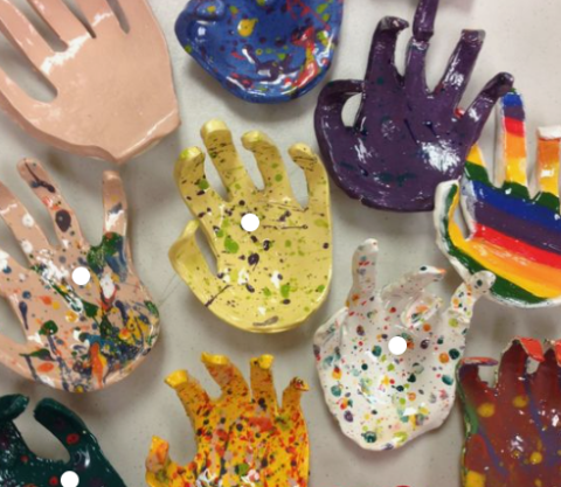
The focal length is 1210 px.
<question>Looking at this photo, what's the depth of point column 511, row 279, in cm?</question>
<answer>92.0 cm</answer>
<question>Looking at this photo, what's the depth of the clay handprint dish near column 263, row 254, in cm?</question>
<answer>92.4 cm</answer>
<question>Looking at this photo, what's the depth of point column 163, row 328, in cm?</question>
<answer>92.7 cm</answer>
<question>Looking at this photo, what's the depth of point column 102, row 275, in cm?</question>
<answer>90.1 cm</answer>
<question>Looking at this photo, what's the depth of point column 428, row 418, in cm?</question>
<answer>91.2 cm</answer>
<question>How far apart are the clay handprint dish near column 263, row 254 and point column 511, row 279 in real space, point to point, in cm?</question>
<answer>18.9 cm</answer>
